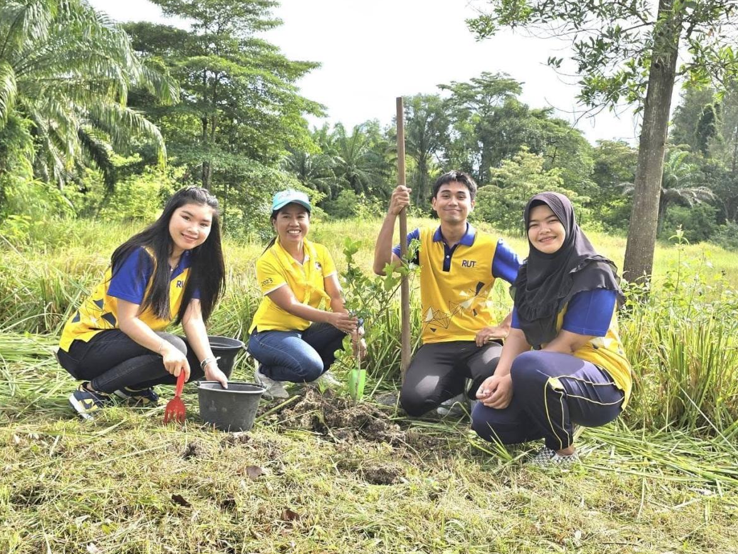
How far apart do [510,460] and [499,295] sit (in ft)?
8.61

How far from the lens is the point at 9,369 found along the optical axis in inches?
136

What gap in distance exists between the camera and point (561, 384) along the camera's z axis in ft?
7.60

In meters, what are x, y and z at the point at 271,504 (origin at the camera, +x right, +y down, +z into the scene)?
(-0.33, 0.77, 1.95)

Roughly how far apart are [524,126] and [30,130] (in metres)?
27.3

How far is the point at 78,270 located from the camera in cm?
510

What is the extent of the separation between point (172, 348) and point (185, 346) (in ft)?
1.04

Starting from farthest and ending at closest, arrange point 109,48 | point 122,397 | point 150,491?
1. point 109,48
2. point 122,397
3. point 150,491

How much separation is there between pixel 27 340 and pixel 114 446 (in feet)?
6.85

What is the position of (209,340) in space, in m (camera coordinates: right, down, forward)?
(-0.95, 0.37, 3.43)

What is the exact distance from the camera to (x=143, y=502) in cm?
190

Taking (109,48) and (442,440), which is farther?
(109,48)

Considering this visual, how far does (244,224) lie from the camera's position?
20.4 meters

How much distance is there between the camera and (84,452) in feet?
7.30

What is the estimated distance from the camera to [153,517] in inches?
72.9

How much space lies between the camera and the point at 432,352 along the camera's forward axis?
3207mm

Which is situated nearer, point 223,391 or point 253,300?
point 223,391

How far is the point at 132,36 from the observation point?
18.5 metres

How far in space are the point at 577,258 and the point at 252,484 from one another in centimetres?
158

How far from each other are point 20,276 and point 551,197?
4340mm

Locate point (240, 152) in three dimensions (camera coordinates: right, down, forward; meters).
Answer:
(-4.56, -4.43, 20.34)

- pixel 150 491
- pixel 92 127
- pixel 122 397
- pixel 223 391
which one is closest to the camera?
pixel 150 491

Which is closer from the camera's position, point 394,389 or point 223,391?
point 223,391
